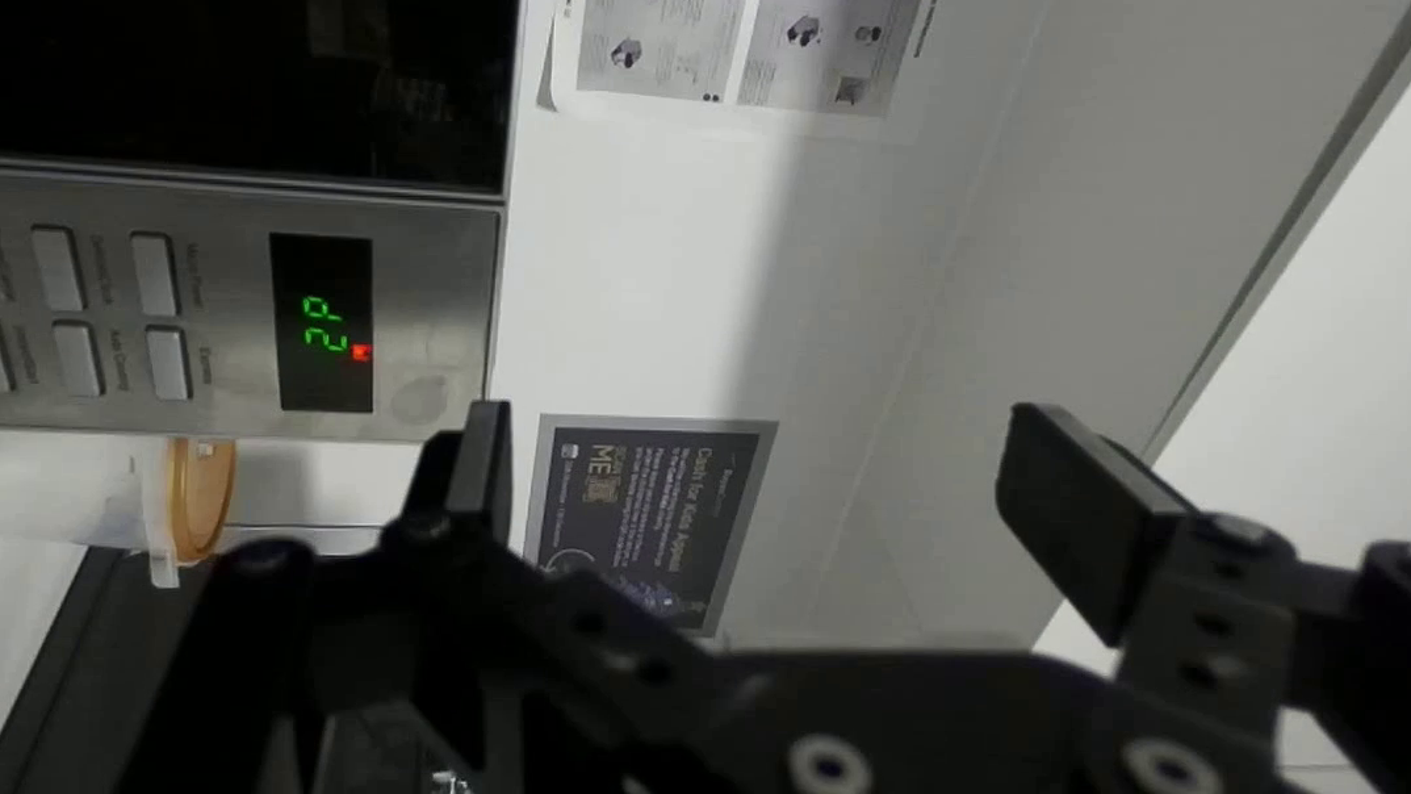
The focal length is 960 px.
To get the dark display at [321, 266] centred in the shot as soon as possible, should the camera turn right or left?
A: right
B: left
Answer: B
Does the dark display fall inside the right half of the frame?
A: yes
B: no
Answer: B
